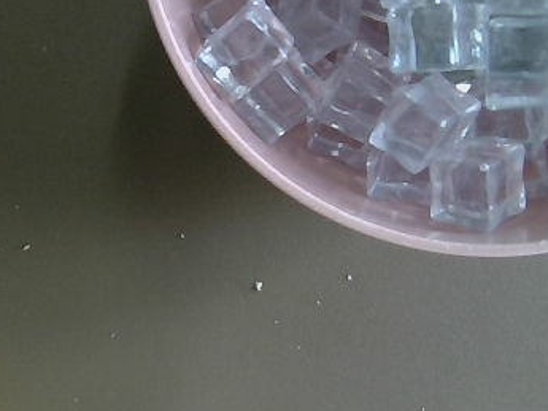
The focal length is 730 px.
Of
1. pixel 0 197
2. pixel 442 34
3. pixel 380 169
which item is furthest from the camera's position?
pixel 0 197

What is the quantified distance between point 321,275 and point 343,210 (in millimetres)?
100

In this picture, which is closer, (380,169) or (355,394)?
(380,169)

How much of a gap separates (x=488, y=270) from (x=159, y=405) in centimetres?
14.8

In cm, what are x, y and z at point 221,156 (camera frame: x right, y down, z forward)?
(-2.2, -2.1, 30.8)

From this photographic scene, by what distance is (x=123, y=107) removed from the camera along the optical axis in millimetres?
304

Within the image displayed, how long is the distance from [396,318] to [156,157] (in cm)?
12.0

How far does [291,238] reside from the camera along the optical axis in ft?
1.017

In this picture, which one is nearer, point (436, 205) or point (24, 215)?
point (436, 205)

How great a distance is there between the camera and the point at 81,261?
30.3 centimetres

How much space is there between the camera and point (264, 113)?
0.801 feet

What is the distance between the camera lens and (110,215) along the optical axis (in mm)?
304

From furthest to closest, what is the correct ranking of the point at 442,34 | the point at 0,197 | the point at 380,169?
the point at 0,197, the point at 380,169, the point at 442,34

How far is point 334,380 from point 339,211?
0.123 meters

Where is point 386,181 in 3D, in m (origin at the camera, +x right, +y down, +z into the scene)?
(0.037, -0.008, 0.252)

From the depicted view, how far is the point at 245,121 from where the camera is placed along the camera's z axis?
245 mm

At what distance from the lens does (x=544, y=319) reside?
0.317 meters

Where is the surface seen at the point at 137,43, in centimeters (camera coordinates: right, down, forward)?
(-5.7, -6.8, 30.5)

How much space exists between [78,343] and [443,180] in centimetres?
16.5

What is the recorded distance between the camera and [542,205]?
0.245 m

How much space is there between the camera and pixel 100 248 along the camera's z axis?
0.997 feet

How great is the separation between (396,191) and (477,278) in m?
0.085

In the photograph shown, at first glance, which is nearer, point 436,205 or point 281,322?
point 436,205
